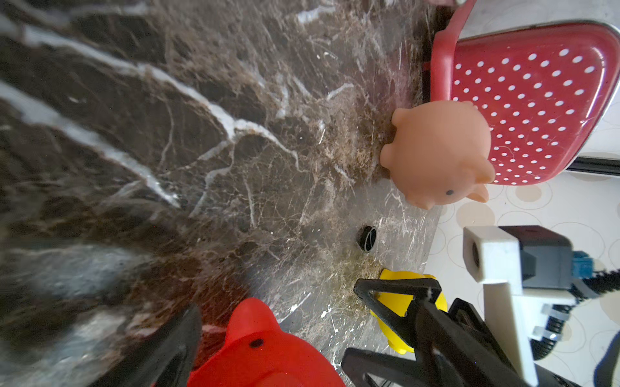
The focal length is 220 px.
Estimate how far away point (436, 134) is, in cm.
22.9
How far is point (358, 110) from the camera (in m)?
0.213
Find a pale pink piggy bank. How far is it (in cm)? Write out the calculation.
Pixel: (438, 164)
Endpoints: (429, 102), (442, 204)
Size in pixels = √((442 - 429)² + (204 - 102)²) = 103 px
Physical size ≈ 10.9 cm
Depth = focal length · physical size / size in pixels = 220 · 10.9 / 103 = 23.3 cm
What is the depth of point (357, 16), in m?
0.182
